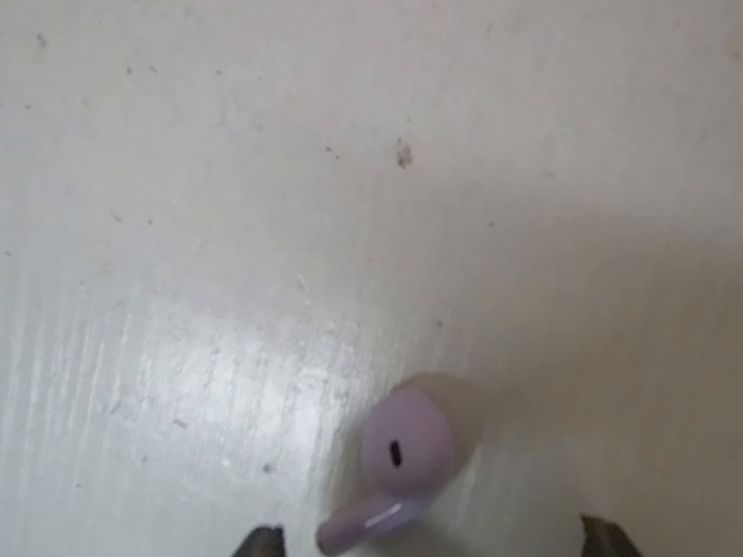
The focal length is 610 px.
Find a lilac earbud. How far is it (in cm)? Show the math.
Location: (408, 439)
Endpoints: (368, 539), (430, 398)
Size in the image = √((430 − 368)² + (539 − 398)²) = 154 px
Real size ≈ 2.7 cm
Depth = focal length × real size / size in the image = 610 × 2.7 / 154 = 10.7 cm
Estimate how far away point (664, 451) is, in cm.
10.0
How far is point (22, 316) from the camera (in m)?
0.117
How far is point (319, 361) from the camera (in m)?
0.109
